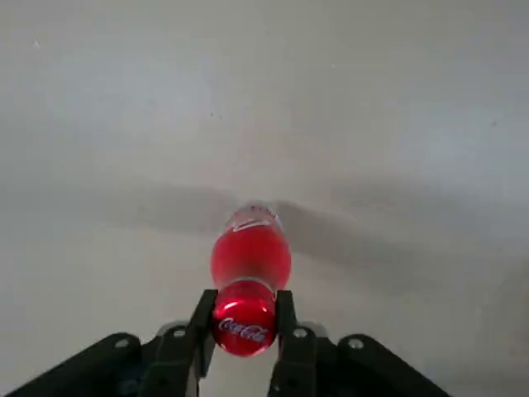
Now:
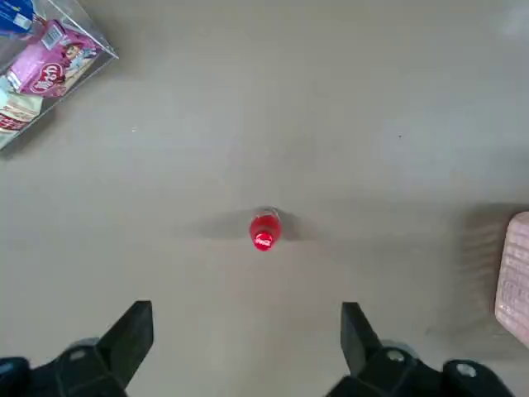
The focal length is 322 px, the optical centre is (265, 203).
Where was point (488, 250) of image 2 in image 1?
out of view
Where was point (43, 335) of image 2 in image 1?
out of view
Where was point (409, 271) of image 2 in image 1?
[462, 344]
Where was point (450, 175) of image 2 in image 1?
out of view
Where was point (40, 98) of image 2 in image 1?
out of view
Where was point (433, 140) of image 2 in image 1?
out of view
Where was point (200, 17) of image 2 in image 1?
out of view
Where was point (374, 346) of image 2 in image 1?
on the gripper
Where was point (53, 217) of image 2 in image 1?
out of view
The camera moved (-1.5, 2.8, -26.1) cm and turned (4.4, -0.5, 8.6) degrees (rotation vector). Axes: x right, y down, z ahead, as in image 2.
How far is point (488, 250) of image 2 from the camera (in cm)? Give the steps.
Match in image 1: out of view, so can't triangulate
Depth by eye: about 63.1 cm
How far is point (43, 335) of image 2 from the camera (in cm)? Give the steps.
Match in image 1: out of view, so can't triangulate
Depth by eye: about 66.9 cm
